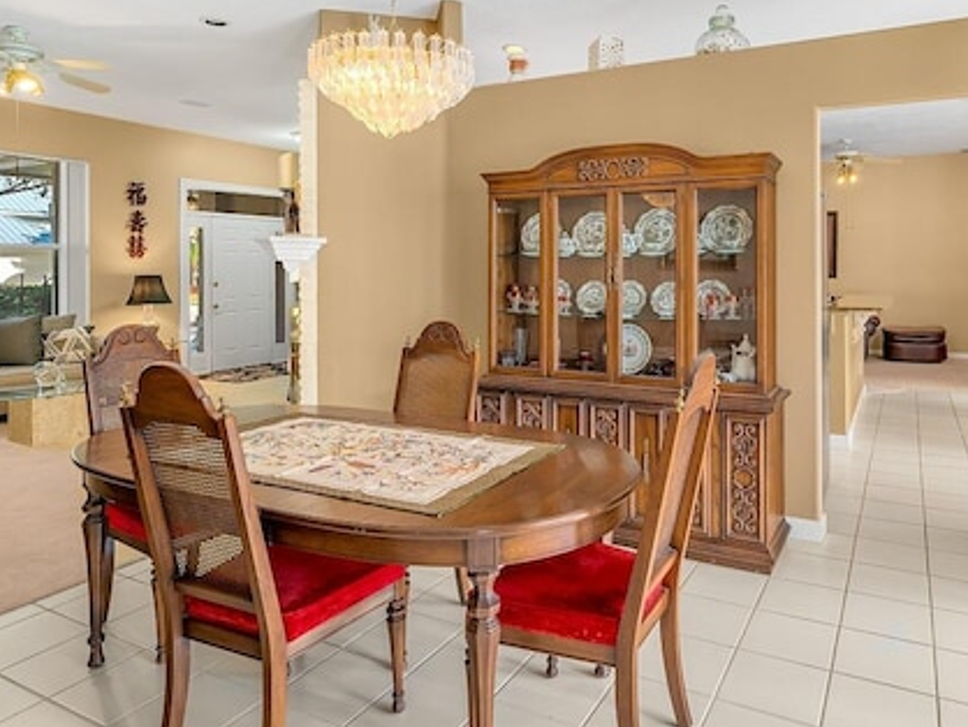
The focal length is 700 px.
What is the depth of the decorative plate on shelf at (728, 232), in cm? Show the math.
Edge pixels: (697, 232), (753, 232)
Physical span ≈ 26.9 cm
Apparent span = 753 − 697 = 56 px
Depth = focal length × physical span ÷ apparent span = 700 × 26.9 ÷ 56 = 336.2 cm
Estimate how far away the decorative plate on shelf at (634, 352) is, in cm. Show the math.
Edge pixels: (634, 323), (634, 375)
Physical span ≈ 26.2 cm
Apparent span = 375 − 323 = 52 px
Depth = focal length × physical span ÷ apparent span = 700 × 26.2 ÷ 52 = 352.7 cm
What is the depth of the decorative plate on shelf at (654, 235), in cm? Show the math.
Edge pixels: (655, 207), (655, 257)
Physical span ≈ 24.5 cm
Apparent span = 257 − 207 = 50 px
Depth = focal length × physical span ÷ apparent span = 700 × 24.5 ÷ 50 = 343.0 cm
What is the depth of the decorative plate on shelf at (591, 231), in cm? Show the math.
Edge pixels: (589, 211), (589, 257)
Physical span ≈ 23.9 cm
Apparent span = 257 − 211 = 46 px
Depth = focal length × physical span ÷ apparent span = 700 × 23.9 ÷ 46 = 363.7 cm
